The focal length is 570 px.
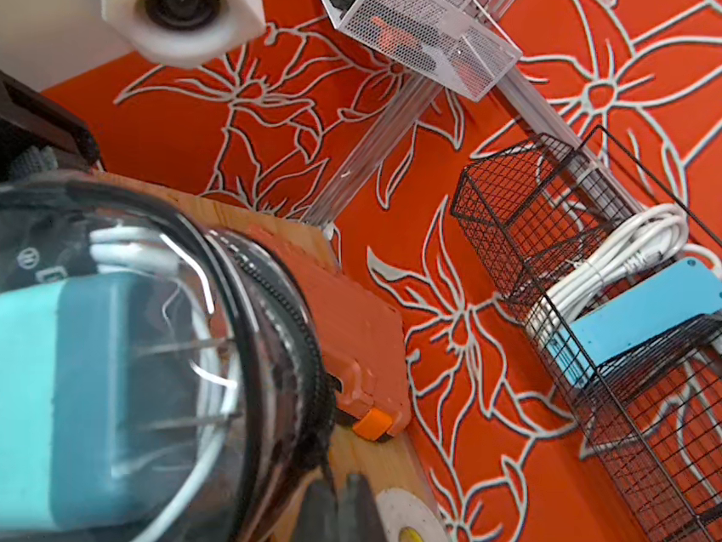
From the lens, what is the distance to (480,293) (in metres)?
0.790

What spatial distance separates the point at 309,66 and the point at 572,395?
52.7 cm

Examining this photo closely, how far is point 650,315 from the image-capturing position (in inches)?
20.92

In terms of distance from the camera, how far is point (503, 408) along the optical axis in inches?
29.54

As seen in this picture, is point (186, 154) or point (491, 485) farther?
point (186, 154)

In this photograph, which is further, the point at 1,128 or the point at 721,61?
the point at 721,61

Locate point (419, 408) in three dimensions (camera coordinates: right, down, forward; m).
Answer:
(0.081, 0.174, 0.843)

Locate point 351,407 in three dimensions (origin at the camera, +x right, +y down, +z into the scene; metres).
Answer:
(-0.013, 0.146, 0.715)

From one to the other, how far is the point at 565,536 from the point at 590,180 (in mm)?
367

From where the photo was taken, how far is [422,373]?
2.779 ft

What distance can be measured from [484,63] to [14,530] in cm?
71.2

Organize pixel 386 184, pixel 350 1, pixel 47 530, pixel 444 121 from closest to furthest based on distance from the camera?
pixel 47 530 → pixel 350 1 → pixel 444 121 → pixel 386 184

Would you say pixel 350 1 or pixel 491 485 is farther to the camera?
pixel 491 485

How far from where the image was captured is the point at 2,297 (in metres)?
0.111

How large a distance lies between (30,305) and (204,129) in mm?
747

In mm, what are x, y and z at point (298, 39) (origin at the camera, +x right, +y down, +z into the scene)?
(-87, -301, 754)

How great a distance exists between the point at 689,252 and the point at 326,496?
1.898 ft

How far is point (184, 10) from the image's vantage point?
4.89 inches

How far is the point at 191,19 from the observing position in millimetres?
126

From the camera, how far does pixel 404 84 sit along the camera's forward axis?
0.887 metres

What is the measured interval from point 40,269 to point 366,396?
616mm

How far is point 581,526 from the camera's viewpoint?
669 mm

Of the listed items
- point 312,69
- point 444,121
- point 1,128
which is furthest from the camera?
point 444,121
